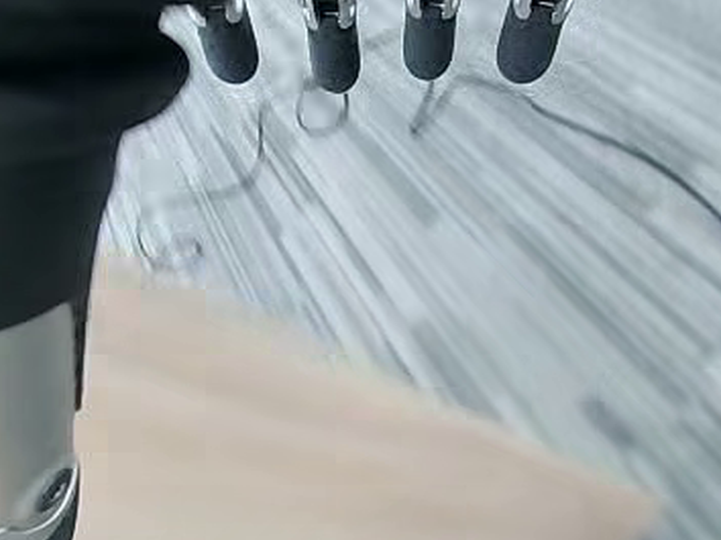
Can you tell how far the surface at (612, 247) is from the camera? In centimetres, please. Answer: The z-distance from the camera to the surface at (612, 247) is 78.5 cm.
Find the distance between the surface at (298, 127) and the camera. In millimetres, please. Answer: The camera sees the surface at (298, 127) at a depth of 1188 mm.
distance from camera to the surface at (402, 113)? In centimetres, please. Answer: From where the picture was taken, the surface at (402, 113) is about 105.4 cm away.
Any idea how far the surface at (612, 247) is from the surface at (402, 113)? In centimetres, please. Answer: From the surface at (612, 247) to the surface at (402, 113) it is 42.1 cm.
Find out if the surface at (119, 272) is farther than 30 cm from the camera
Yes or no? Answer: no
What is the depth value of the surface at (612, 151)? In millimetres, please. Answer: The distance between the lens and the surface at (612, 151) is 829 mm.
